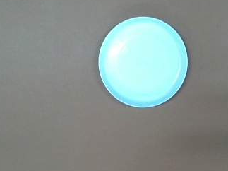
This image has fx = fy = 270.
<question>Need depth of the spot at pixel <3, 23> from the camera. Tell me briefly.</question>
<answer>624 mm, roughly.</answer>
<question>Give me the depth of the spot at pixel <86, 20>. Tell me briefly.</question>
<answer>Somewhere near 599 mm.</answer>
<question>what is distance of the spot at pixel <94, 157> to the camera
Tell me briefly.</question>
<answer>Maybe 619 mm.</answer>
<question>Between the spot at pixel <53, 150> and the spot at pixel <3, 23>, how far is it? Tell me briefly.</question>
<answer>Close to 295 mm.</answer>
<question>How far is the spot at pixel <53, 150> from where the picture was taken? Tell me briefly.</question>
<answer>631 mm.</answer>
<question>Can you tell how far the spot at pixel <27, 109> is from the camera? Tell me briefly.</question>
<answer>Around 632 mm.</answer>
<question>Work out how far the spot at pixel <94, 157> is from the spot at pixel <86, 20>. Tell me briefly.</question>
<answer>They're about 301 mm apart.</answer>
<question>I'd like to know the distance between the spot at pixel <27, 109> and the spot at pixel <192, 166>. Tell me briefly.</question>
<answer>Approximately 394 mm.</answer>
